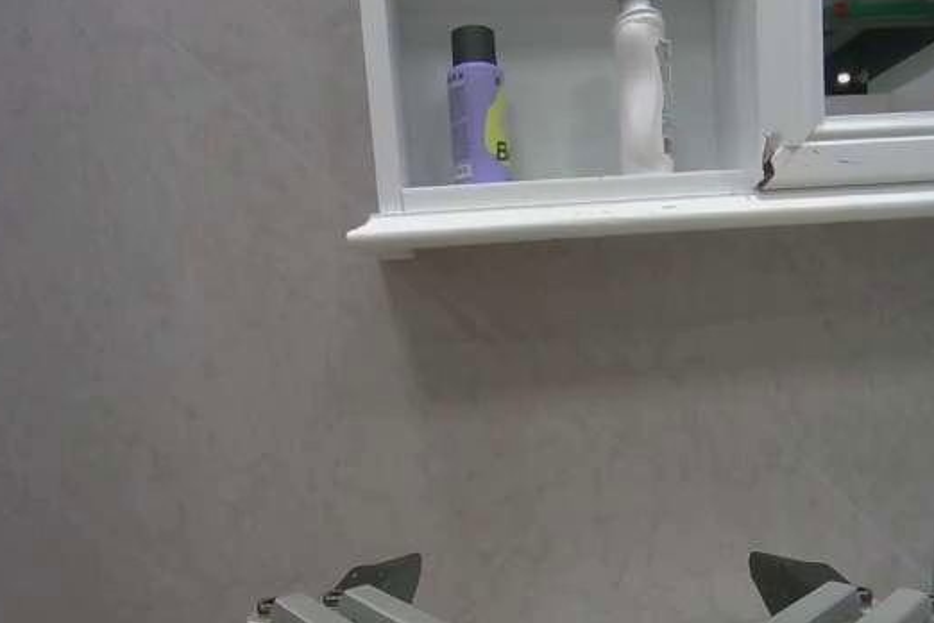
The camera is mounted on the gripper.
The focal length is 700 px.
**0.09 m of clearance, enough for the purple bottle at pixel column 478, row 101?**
yep

